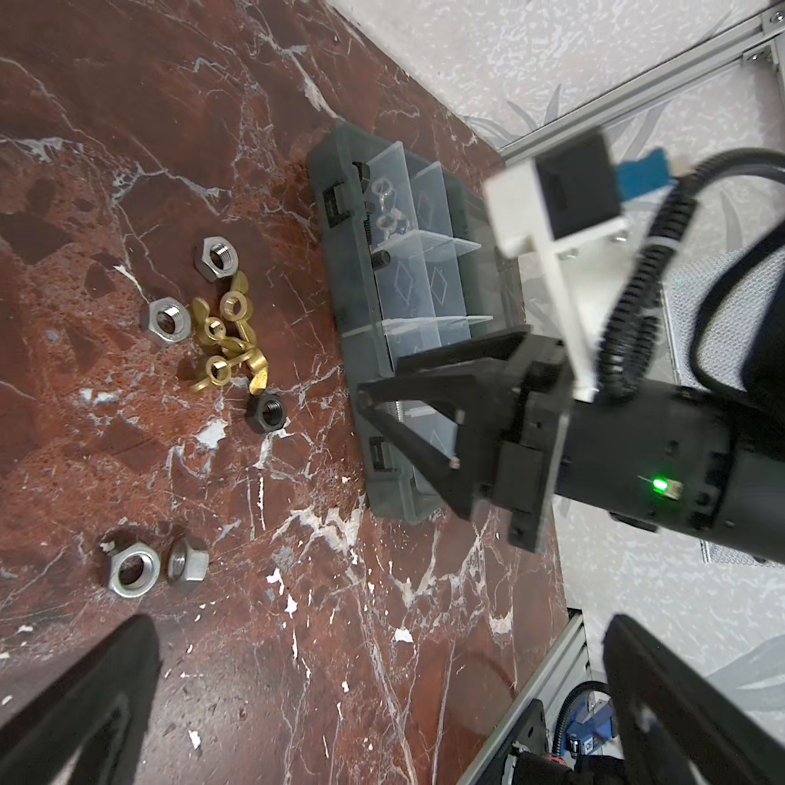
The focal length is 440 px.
> Could you work out how far sideways the hand has to go to line up with the black nut located at (x=267, y=415)? (Unit: millimeters)
Close to 78mm to the left.
> Could you work out how far sideways the hand has to go to line up with the grey organizer box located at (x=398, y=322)? (Unit: millimeters)
Close to 15mm to the right.
> Could you work out how far sideways the hand has to go to line up with the paler hex nut located at (x=163, y=317)? (Unit: millimeters)
Close to 127mm to the left.
> How far ahead of your fingertips is the grey organizer box, counting only the way the gripper faces? (Unit: millimeters)
Estimated 274mm.
> Robot, how far up or down in your own frame do you need to shift to line up with the paler hex nut located at (x=163, y=317)? (Unit: millimeters)
Estimate: 7mm up.
> How far past the fingertips, in the pointing direction, is the paler hex nut located at (x=163, y=317)? (Unit: millimeters)
I'd say 190mm.
